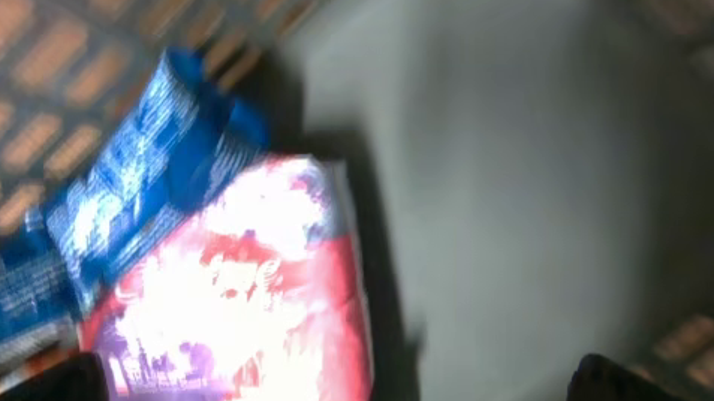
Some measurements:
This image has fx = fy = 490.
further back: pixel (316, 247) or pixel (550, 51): pixel (550, 51)
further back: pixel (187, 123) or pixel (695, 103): pixel (695, 103)
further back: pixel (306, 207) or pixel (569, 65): pixel (569, 65)
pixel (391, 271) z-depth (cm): 25.9
